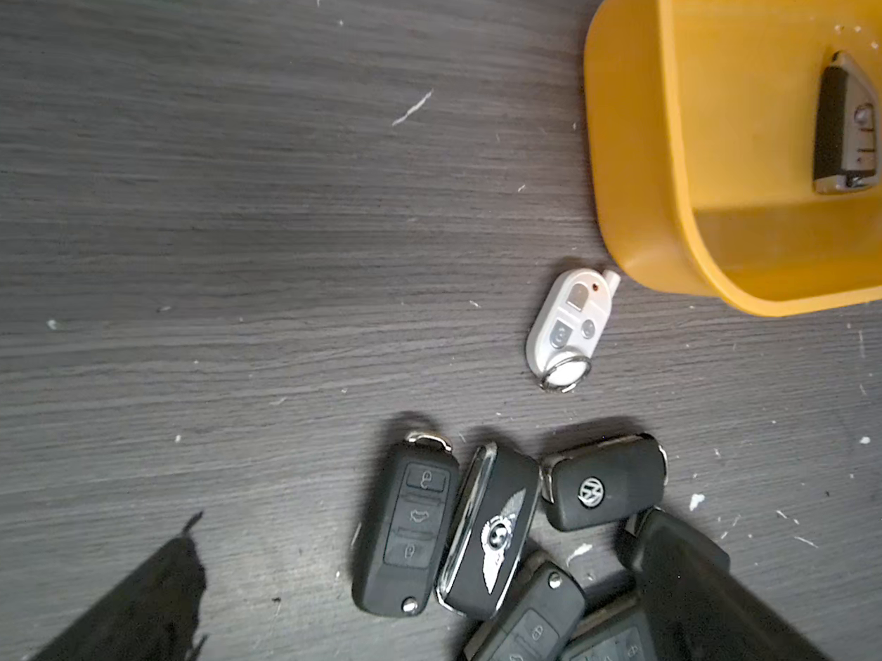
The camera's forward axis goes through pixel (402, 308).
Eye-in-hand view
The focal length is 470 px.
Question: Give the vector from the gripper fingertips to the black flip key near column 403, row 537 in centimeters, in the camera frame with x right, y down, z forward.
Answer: (-0.5, 3.8, 9.3)

